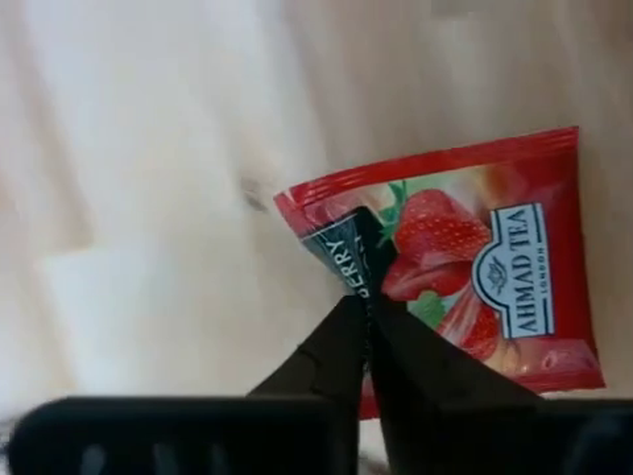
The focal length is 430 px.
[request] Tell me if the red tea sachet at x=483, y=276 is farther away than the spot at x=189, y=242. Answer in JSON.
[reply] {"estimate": false}
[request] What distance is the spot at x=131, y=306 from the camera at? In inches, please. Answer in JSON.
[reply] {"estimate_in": 4.5}
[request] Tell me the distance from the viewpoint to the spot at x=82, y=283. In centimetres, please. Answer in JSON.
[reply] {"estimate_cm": 11.8}
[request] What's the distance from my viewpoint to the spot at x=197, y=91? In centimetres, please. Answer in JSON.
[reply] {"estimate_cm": 10.3}
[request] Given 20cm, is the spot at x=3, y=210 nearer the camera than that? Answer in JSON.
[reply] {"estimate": true}
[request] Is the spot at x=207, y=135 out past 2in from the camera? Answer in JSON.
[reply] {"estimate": true}
